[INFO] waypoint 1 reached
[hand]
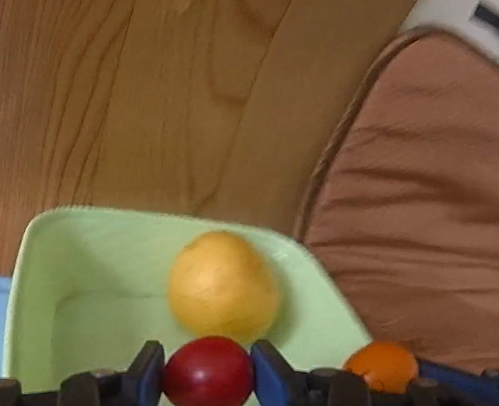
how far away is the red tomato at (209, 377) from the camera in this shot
About 13.1 cm.
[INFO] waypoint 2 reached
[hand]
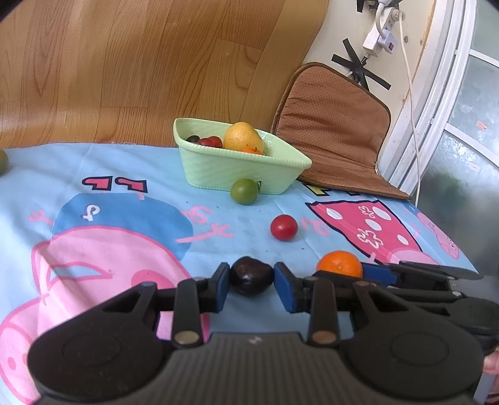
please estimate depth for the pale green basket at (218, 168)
The pale green basket at (218, 168) sits about 24.1 cm away.
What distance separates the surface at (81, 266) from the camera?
Maybe 12.5 cm.
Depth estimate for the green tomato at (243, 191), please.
About 24.4 cm.
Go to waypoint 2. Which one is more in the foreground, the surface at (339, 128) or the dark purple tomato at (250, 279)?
the dark purple tomato at (250, 279)
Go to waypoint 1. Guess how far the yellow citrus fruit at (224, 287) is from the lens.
22.8 cm.
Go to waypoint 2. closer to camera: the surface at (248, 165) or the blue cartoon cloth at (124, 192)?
The blue cartoon cloth at (124, 192) is in front.
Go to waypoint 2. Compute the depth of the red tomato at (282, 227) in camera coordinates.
Maybe 21.2 cm.
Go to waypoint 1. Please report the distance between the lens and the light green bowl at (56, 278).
I'd say 23.4 cm.
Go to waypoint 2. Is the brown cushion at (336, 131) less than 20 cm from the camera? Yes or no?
no
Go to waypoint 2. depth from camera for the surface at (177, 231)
Roughly 18.8 cm.
